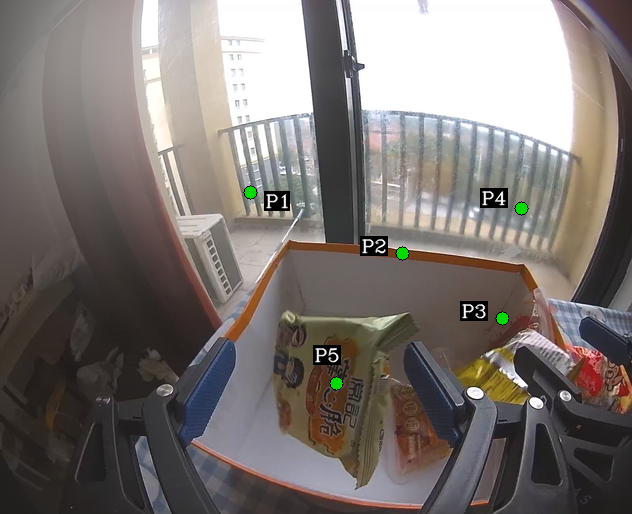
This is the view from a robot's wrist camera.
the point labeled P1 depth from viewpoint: 223.0 centimetres
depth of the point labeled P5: 10.3 centimetres
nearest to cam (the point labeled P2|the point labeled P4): the point labeled P2
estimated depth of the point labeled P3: 23.8 centimetres
